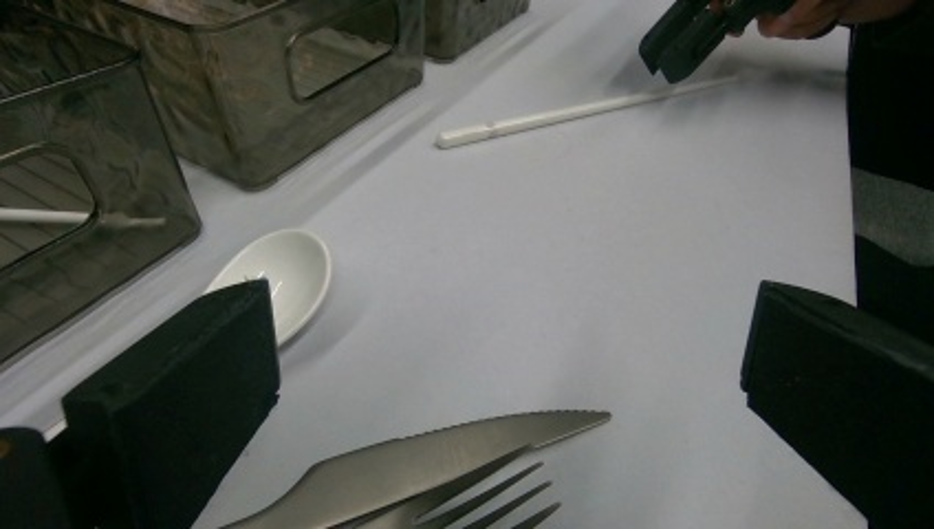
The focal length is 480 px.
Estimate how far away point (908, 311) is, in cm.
29.4
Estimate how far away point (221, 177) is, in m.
0.236
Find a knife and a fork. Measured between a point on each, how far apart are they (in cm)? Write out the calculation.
Knife: at (357, 481), depth: about 14.2 cm
Fork: at (417, 508), depth: about 13.9 cm
Gap across the image: about 1.9 cm
Depth gap = 14.2 - 13.9 = 0.3 cm
Total distance = sqrt(gap across the image^2 + depth gap^2) = sqrt(1.9^2 + 0.3^2) = 1.9 cm
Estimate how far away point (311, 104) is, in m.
0.234
